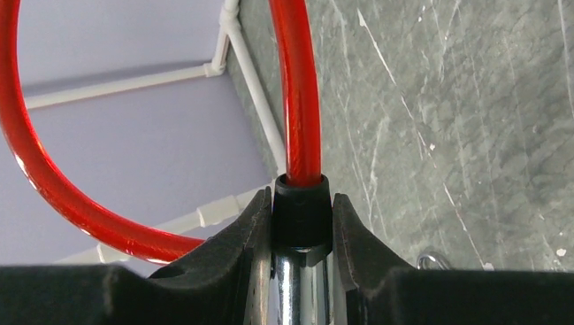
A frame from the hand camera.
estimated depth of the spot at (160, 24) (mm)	759
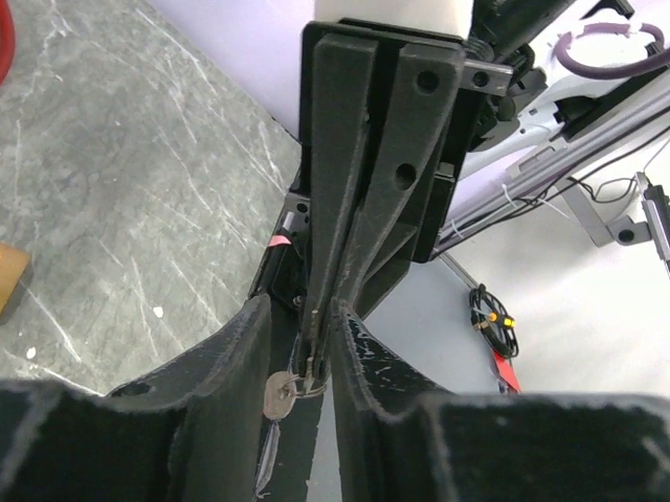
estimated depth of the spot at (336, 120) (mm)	164
